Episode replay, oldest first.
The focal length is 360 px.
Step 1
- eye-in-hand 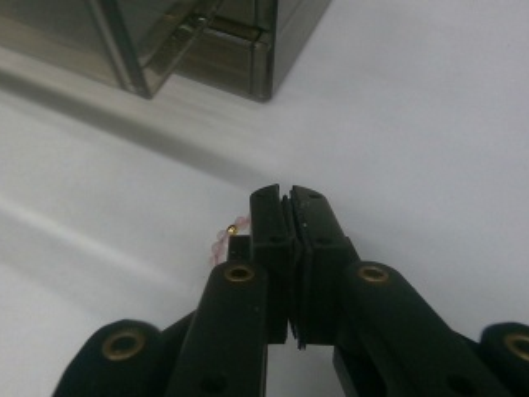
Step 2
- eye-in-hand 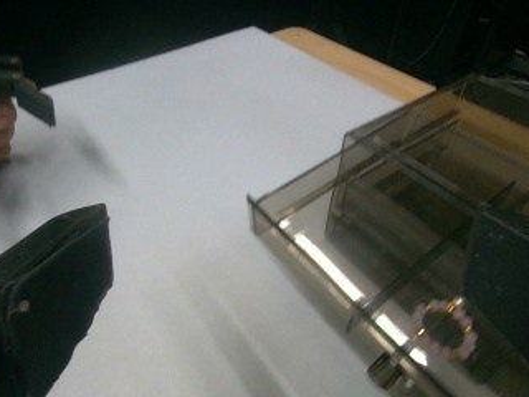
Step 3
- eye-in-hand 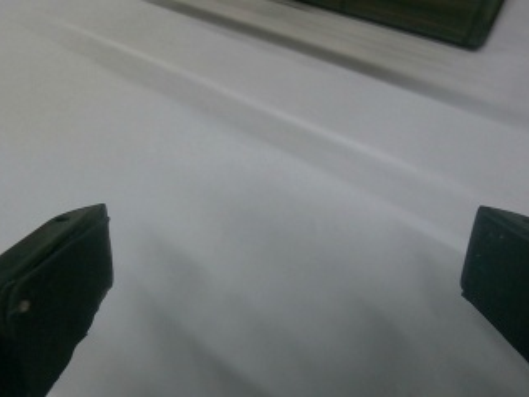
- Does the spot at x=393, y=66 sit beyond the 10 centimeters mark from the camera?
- Yes
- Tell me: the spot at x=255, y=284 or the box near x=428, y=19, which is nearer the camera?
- The spot at x=255, y=284
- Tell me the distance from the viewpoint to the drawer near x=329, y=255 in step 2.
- 28.1 centimeters
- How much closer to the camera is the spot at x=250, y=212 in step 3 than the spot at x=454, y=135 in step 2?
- 15.4 centimeters
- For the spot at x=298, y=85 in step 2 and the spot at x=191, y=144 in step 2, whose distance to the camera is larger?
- The spot at x=298, y=85 in step 2
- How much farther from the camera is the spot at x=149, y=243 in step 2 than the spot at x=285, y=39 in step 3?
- 7.3 centimeters
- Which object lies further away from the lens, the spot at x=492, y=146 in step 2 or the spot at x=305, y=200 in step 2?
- The spot at x=492, y=146 in step 2
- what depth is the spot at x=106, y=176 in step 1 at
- 15.0 centimeters
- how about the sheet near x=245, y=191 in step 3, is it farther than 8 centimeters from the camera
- Yes
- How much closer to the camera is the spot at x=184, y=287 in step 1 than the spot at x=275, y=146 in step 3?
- 3.7 centimeters
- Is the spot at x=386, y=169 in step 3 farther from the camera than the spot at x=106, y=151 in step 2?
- No
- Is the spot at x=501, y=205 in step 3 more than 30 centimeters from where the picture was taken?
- No
